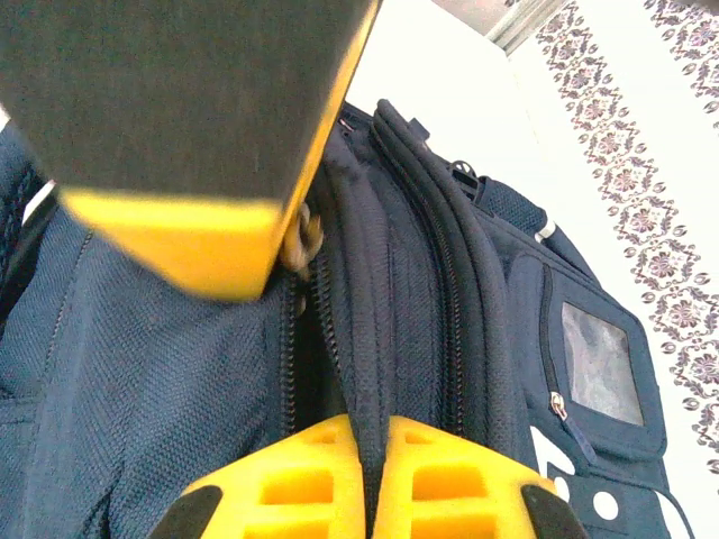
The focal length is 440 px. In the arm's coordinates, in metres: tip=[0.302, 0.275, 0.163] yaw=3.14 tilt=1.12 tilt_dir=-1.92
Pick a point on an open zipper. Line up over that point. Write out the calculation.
Open zipper: pixel (289, 337)
Where the gripper would land: (226, 482)
Offset right in the picture: about -0.014 m (as if seen from straight overhead; perspective puts the point's pixel right of the landing spot)
Offset up in the picture: about 0.024 m
Picture right, in the arm's axes = (cos(yaw), sin(yaw)) = (cos(3.14), sin(3.14)) = (-1.000, 0.002)
Picture up, in the arm's axes = (-sin(yaw), cos(yaw)) = (-0.002, -1.000)
Move = offset right * picture right + offset up * picture up = -0.014 * (-1.000, 0.002) + 0.024 * (-0.002, -1.000) = (0.014, -0.024) m
New position = tip + move = (0.302, 0.275) + (0.014, -0.024) = (0.316, 0.251) m
Distance to move = sqrt(0.014^2 + (-0.024)^2) = 0.028 m
Lined up to begin with (within 0.02 m)? 0.028 >= 0.02, so no
